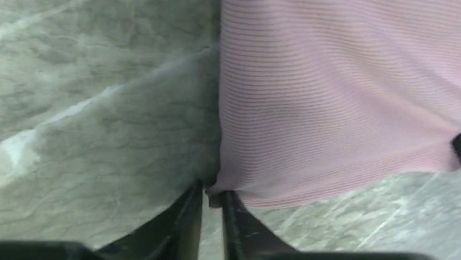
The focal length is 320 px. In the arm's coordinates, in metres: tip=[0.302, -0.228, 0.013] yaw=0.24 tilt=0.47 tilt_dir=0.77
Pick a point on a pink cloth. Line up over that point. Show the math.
Pink cloth: pixel (353, 51)
Spot straight below the gripper: (209, 187)
Offset right in the image ≈ 0.058 m
Offset up in the image ≈ 0.060 m
Image right, in the arm's axes = (cos(yaw), sin(yaw)) = (cos(0.24), sin(0.24)) = (0.971, 0.238)
Image up, in the arm's axes = (-sin(yaw), cos(yaw)) = (-0.238, 0.971)
Move = offset right * image right + offset up * image up = 0.058 * (0.971, 0.238) + 0.060 * (-0.238, 0.971) = (0.042, 0.072) m
Goal = tip + move = (0.302, -0.228) + (0.042, 0.072) = (0.344, -0.156) m
Distance to move = sqrt(0.042^2 + 0.072^2) = 0.083 m
Lined up before the move (within 0.02 m)? 0.083 >= 0.02, so no
